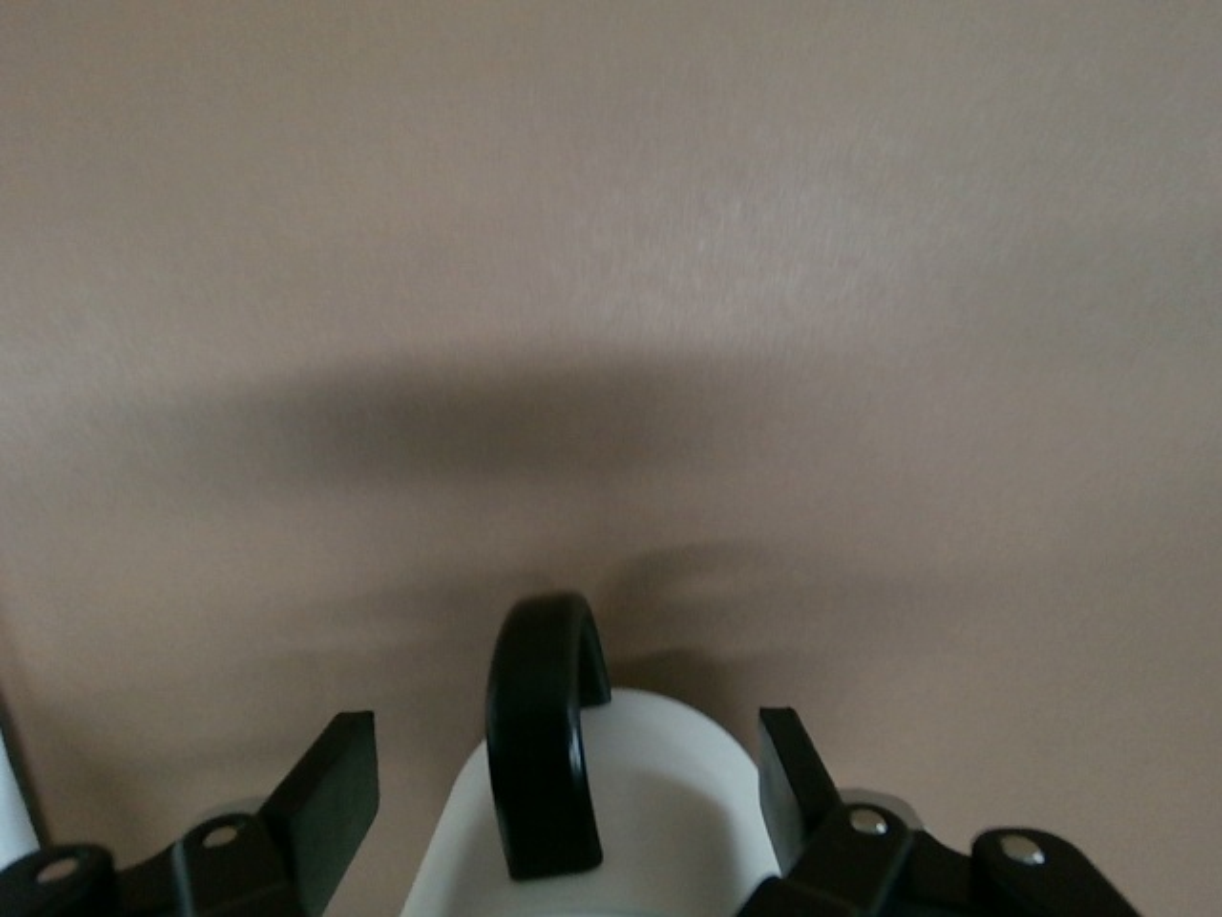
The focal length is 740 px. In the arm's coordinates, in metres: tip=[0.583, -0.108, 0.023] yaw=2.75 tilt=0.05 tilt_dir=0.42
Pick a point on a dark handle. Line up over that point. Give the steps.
Dark handle: pixel (545, 757)
Spot straight below the gripper: (566, 730)
Error right in the picture: about 0.000 m
Error up in the picture: about 0.016 m, ignoring height (the point only appears below the landing spot because of the viewpoint)
Picture right, in the arm's axes = (cos(yaw), sin(yaw)) = (cos(2.75), sin(2.75)) = (-0.924, 0.382)
Picture up, in the arm's axes = (-sin(yaw), cos(yaw)) = (-0.382, -0.924)
Move = error right * picture right + error up * picture up = 0.000 * (-0.924, 0.382) + 0.016 * (-0.382, -0.924) = (-0.006, -0.015) m
Goal = tip + move = (0.583, -0.108) + (-0.006, -0.015) = (0.577, -0.123) m
Length of the move = sqrt((-0.006)^2 + (-0.015)^2) = 0.016 m
Lined up to begin with (within 0.02 m)? 0.016 < 0.02, so yes
